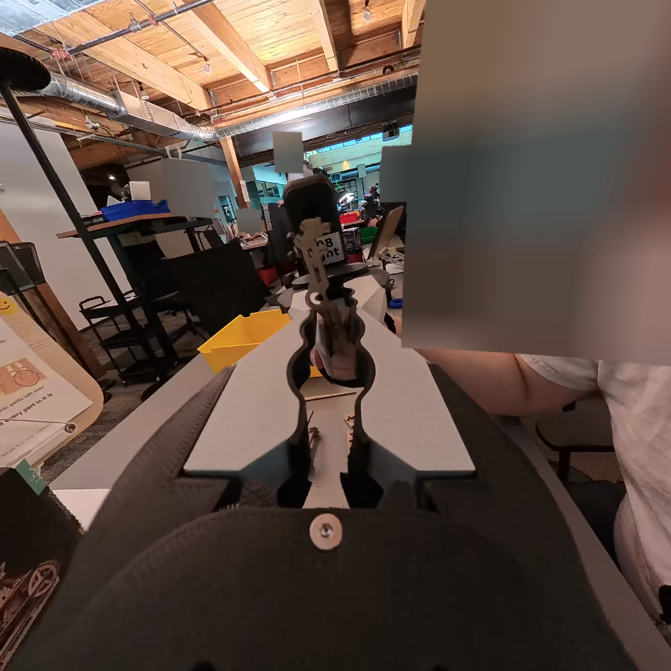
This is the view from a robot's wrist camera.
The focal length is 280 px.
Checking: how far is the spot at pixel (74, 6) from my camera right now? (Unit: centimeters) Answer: Approximately 192.7 centimeters.
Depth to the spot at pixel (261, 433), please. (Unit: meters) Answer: Approximately 0.072 meters.
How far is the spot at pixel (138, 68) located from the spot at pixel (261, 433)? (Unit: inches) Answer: Approximately 223.1 inches.
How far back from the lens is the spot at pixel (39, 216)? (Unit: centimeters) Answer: Approximately 396.4 centimeters.
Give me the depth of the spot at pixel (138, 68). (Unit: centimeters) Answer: Approximately 369.4 centimeters.
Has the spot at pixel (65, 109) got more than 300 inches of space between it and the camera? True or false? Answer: False.
